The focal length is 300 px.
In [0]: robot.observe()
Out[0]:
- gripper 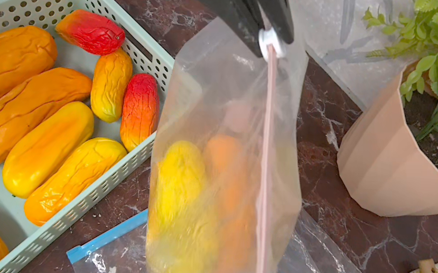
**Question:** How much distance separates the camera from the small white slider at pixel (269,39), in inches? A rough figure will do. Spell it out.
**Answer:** Six inches.

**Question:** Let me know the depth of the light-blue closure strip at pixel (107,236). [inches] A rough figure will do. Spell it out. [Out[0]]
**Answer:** Sixteen inches.

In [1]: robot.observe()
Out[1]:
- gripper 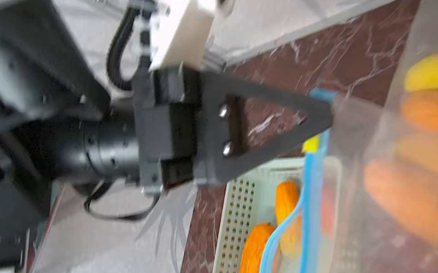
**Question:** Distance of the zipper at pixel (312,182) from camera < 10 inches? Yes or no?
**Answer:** Yes.

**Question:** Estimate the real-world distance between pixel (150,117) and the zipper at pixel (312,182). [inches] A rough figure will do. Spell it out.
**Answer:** Four inches.

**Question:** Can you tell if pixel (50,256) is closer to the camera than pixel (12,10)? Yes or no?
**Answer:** No.

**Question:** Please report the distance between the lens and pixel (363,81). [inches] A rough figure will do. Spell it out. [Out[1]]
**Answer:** Twenty inches.

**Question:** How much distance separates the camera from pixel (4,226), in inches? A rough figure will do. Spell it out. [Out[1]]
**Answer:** Eight inches.

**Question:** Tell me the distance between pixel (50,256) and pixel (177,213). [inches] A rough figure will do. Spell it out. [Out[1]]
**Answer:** Twelve inches.

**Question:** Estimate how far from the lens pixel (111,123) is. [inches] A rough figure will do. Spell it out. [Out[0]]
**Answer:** Eighteen inches.

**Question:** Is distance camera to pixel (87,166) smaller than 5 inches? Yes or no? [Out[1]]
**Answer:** No.

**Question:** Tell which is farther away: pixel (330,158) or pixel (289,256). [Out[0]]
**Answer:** Pixel (330,158).

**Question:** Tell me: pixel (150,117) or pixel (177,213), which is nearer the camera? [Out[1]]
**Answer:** Pixel (150,117).

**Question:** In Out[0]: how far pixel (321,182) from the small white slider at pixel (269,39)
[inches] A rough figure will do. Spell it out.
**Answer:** Sixteen inches.

